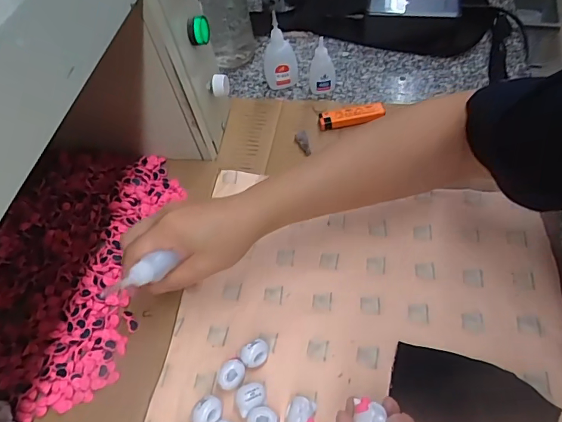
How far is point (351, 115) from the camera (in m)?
0.532
